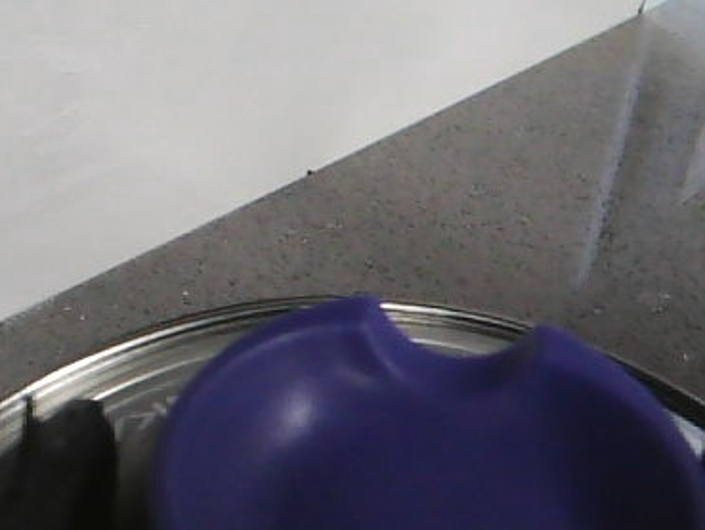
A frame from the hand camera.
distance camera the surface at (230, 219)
Roughly 18.0 inches.
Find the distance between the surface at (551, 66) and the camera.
Roughly 24.3 inches.
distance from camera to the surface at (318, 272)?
Roughly 17.0 inches.
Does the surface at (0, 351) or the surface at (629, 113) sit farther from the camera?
The surface at (629, 113).
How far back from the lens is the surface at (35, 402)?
Roughly 7.1 inches.
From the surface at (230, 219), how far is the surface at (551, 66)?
Roughly 10.7 inches.
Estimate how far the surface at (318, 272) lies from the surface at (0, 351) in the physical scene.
Roughly 5.3 inches.
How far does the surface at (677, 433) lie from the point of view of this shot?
Roughly 4.4 inches.
